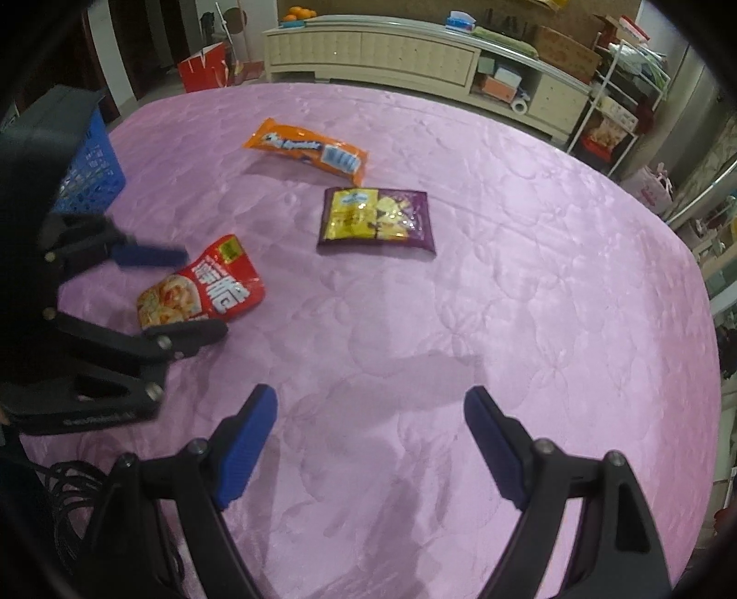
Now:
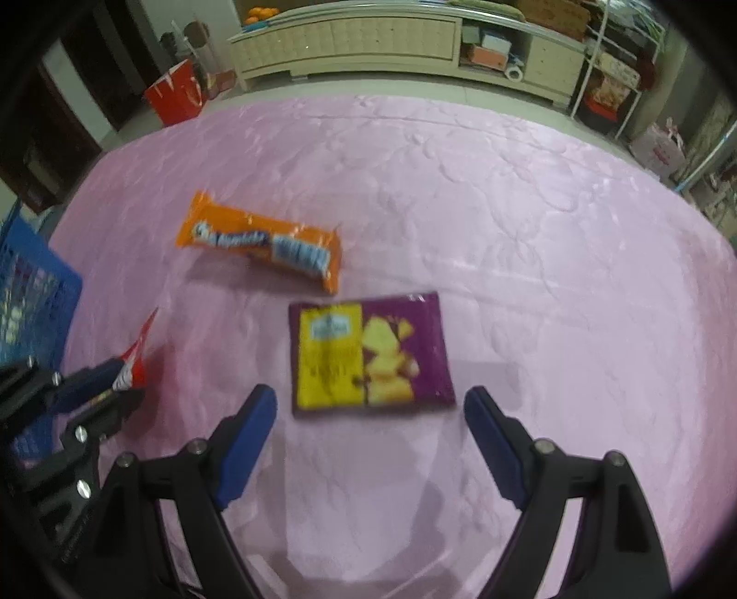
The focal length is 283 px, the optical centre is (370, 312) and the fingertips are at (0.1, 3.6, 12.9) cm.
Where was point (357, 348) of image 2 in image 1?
[372, 209]
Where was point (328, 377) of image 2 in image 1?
[350, 222]
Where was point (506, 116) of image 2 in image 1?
[495, 122]
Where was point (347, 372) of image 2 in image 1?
[364, 219]
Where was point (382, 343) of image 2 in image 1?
[389, 208]
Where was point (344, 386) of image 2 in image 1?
[362, 226]
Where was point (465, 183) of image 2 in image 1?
[454, 150]
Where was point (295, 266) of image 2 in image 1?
[336, 165]
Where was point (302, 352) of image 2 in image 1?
[333, 212]
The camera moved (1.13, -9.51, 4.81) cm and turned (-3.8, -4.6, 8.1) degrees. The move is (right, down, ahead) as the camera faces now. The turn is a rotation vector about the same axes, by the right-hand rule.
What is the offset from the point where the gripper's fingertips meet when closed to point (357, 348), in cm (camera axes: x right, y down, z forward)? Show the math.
In image 1: (372, 209)
Lens distortion: small
With the camera's turn undone = (372, 209) rotated by (3.8, 4.6, -8.1) degrees = (379, 186)
Parallax in y = 186 - 348 = -162 px
Pixels from centre = 186 - 312 = -126 px
Depth = (focal length * move down - pixels from centre * move ahead) / parallax = (283 * (-9.51) - (-126) * 4.81) / (-162) = (-2691.33 - (-606.06)) / (-162) = -2085.27 / (-162) = 12.9 cm
Right of the camera = (x - centre x) * depth / focal length = (357 - 370) * 12.9 / 283 = -0.6 cm
Down from the camera = (y - centre y) * depth / focal length = (348 - 312) * 12.9 / 283 = 1.6 cm
From the fingertips = (right, down, depth) - fingertips = (-0.6, 1.6, 12.9) - (0.1, 3.6, 12.9) = (-0.7, -2.0, 0.0) cm
Is that point where the fingertips would close? no
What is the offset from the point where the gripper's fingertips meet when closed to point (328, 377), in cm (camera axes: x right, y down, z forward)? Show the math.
In image 1: (350, 222)
Lens distortion: small
With the camera's turn undone = (350, 222) rotated by (3.8, 4.6, -8.1) degrees = (358, 204)
Parallax in y = 204 - 377 = -173 px
Pixels from centre = 204 - 312 = -108 px
Depth = (focal length * move down - pixels from centre * move ahead) / parallax = (283 * (-9.51) - (-108) * 4.81) / (-173) = (-2691.33 - (-519.48)) / (-173) = -2171.85 / (-173) = 12.6 cm
Right of the camera = (x - centre x) * depth / focal length = (328 - 370) * 12.6 / 283 = -1.9 cm
Down from the camera = (y - centre y) * depth / focal length = (377 - 312) * 12.6 / 283 = 2.9 cm
From the fingertips = (right, down, depth) - fingertips = (-1.9, 2.9, 12.6) - (0.1, 3.6, 12.9) = (-2.0, -0.7, -0.3) cm
Is that point where the fingertips would close? maybe
